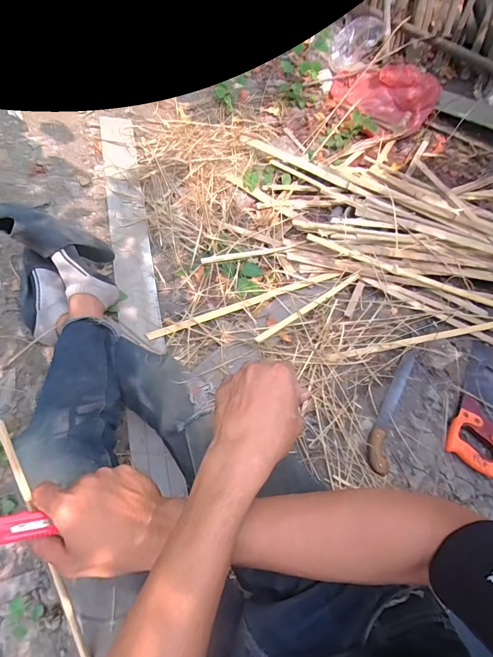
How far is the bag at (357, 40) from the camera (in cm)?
135.4
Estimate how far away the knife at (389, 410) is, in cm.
82.5
